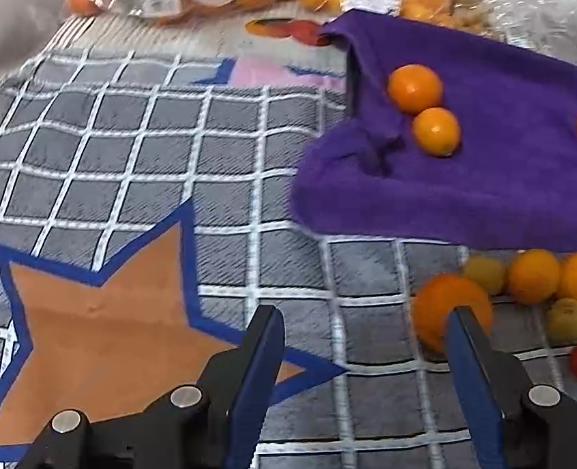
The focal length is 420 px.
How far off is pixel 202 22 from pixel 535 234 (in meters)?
0.332

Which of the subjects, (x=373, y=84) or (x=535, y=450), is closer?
(x=535, y=450)

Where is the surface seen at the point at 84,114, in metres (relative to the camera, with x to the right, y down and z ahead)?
(-0.152, -0.082, 0.271)

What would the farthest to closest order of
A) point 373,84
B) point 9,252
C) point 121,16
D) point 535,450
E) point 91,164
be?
point 121,16 → point 373,84 → point 91,164 → point 9,252 → point 535,450

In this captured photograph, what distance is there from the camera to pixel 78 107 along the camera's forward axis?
0.274 m

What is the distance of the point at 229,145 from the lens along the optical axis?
0.266 meters

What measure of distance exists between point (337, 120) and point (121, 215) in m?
0.158

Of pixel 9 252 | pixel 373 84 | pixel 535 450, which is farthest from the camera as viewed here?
pixel 373 84

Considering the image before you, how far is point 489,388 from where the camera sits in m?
0.075

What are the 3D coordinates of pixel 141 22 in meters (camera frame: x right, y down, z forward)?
(-0.149, -0.196, 0.348)

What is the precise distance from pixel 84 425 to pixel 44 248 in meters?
0.171

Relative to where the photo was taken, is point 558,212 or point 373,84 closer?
point 558,212

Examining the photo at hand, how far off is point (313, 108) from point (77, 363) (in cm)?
21.9

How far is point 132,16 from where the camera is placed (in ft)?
1.166

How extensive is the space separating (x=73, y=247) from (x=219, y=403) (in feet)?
0.569

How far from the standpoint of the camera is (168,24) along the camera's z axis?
13.64 inches

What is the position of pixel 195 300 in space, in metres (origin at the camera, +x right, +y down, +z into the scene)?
(-0.047, 0.032, 0.203)

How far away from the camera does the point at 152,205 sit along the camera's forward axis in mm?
236

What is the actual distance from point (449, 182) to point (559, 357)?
0.133m

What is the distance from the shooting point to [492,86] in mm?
334

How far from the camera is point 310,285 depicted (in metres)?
0.210

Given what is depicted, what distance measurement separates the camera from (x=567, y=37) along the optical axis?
13.03 inches
